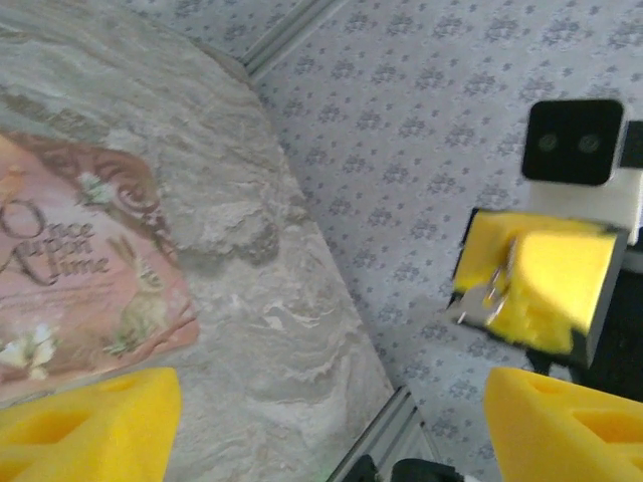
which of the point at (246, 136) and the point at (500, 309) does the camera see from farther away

The point at (246, 136) is the more distant one.

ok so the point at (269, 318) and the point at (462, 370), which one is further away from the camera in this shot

The point at (462, 370), I'd say.

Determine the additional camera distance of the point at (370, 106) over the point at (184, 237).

The point at (370, 106) sits 0.274 m further back.

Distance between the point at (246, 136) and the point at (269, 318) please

Estimated: 0.336 m.

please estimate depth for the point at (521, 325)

That's 0.153 m.

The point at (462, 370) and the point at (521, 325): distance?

It comes to 0.607 m.

